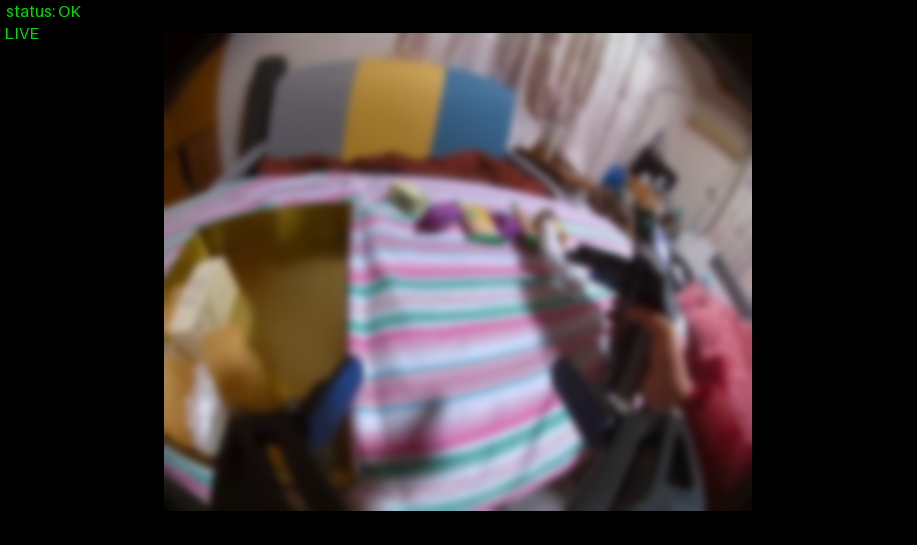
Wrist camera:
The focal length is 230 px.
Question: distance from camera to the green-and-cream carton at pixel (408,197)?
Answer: Around 31.6 centimeters.

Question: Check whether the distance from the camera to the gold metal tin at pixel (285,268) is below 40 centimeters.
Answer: Yes.

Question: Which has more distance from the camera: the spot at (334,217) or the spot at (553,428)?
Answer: The spot at (334,217).

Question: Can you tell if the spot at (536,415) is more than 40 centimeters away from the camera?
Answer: No.

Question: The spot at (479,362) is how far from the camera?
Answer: Around 20.3 centimeters.

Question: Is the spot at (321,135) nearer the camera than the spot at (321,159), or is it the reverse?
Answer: The spot at (321,159).

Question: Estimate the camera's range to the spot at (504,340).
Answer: Around 22.8 centimeters.

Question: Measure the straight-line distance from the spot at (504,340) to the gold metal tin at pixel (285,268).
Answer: Around 26.6 centimeters.

